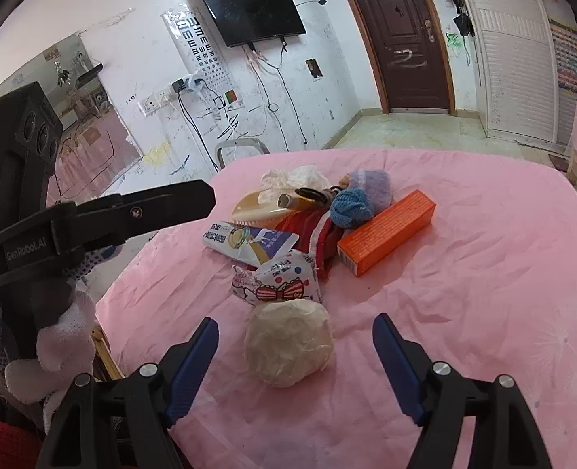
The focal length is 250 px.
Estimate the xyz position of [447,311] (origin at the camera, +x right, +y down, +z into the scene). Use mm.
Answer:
(102, 47, 129)

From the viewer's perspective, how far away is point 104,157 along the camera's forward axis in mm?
808

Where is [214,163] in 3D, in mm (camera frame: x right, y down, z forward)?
(-399, -391, 1275)

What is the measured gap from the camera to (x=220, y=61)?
1150 mm

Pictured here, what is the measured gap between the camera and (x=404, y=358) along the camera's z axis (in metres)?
0.074

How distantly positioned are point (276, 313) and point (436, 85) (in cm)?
302.7

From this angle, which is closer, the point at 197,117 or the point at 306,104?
the point at 197,117

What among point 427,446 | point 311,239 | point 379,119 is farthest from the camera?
point 379,119

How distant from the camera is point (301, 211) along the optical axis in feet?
0.759

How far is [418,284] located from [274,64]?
1864mm

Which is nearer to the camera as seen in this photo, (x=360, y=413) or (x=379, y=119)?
(x=360, y=413)

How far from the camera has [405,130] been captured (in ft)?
6.897

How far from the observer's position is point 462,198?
20.0cm

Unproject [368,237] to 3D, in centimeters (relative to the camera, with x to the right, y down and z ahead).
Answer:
(6.1, 0.1, 18.0)

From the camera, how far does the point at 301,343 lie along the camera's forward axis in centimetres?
12.3

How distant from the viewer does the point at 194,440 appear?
117mm

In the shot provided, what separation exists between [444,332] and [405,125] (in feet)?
8.638

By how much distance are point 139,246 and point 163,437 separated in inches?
46.70

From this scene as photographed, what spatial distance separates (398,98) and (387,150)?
9.255 feet

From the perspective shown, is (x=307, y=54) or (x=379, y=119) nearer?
(x=307, y=54)

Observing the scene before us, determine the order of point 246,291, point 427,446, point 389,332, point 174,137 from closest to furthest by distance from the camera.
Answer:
point 427,446 < point 389,332 < point 246,291 < point 174,137

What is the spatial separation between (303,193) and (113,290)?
31.7 centimetres

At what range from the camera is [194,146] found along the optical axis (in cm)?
116.0
